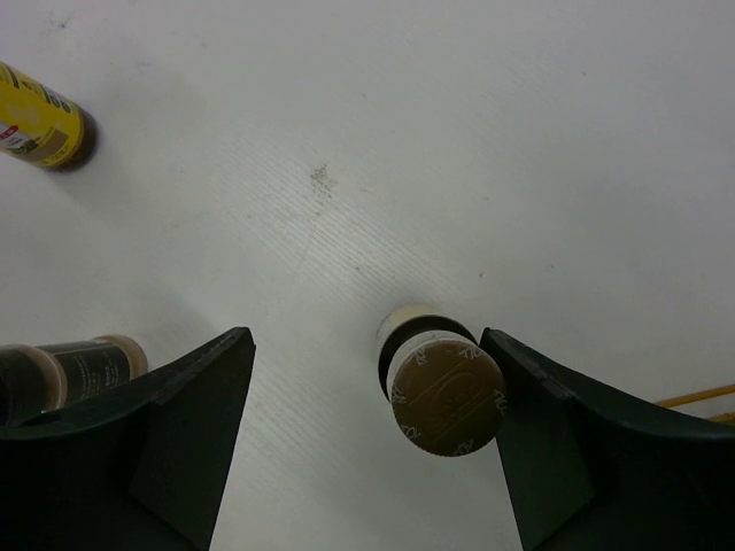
I need to know if point (350, 515) is closer than 430 mm to the camera. Answer yes or no.
Answer: Yes
Depth estimate for point (366, 64), please. I need it in mm. Number only.
Answer: 268
I want to know how far point (433, 300) is from the camera. I need it in mm. Number only.
Answer: 257
